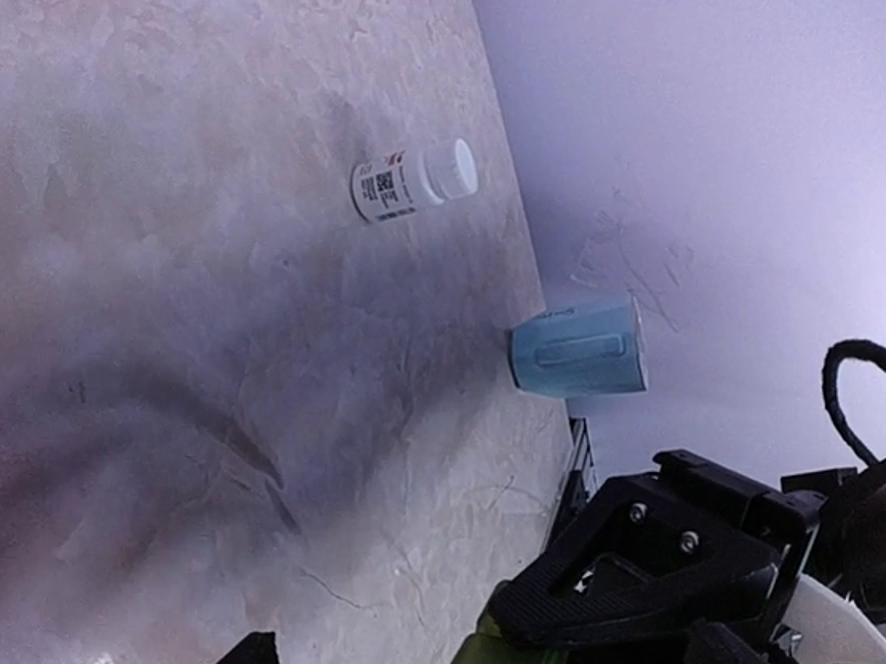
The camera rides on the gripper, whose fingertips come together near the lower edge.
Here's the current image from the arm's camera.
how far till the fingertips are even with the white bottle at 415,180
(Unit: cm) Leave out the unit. 21.5
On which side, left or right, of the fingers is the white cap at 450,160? left
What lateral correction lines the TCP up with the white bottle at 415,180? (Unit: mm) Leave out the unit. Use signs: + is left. 31
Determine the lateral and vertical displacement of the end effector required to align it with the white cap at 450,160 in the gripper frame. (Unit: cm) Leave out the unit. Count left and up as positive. [1.4, 6.9]
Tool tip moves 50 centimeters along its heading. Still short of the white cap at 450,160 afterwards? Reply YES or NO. NO.
